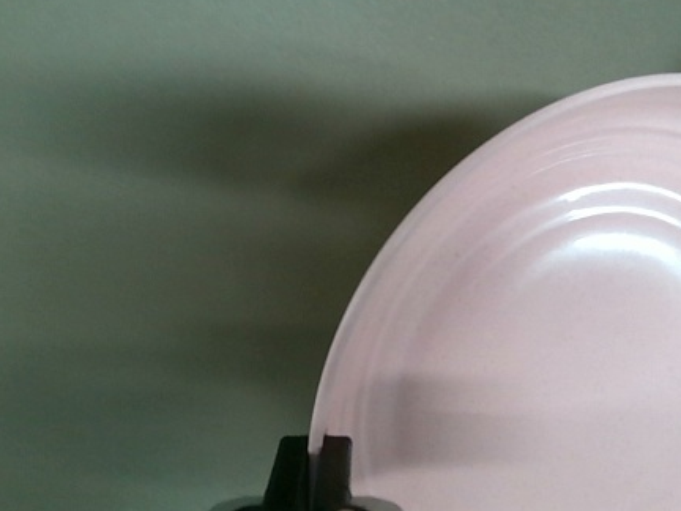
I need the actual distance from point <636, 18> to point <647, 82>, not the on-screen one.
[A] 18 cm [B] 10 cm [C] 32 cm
B
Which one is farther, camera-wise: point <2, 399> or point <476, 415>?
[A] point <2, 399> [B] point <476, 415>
A
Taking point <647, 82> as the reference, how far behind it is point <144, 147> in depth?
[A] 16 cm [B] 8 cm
B
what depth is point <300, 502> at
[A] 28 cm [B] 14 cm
B
